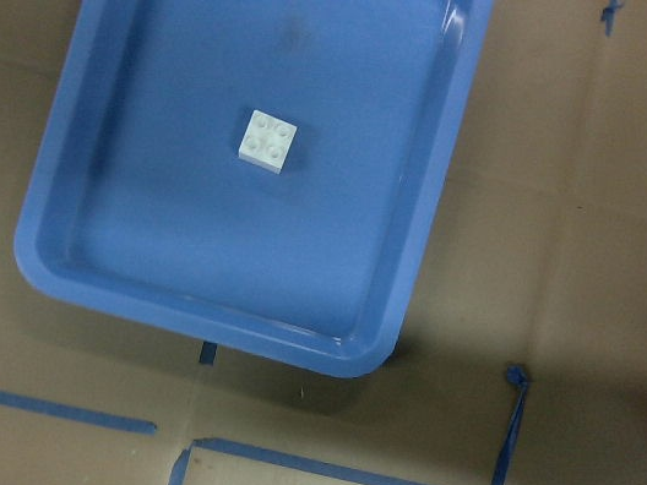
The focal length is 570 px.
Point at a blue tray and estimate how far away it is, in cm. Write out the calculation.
Pixel: (148, 227)
Edge pixels: (58, 90), (438, 195)
Size in pixels = √((438 - 58)² + (195 - 90)²) = 394 px
True size ≈ 26.6 cm
Depth = focal length × true size / size in pixels = 570 × 26.6 / 394 = 38.5 cm
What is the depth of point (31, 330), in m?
0.406
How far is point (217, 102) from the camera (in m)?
0.411
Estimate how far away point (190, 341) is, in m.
0.417
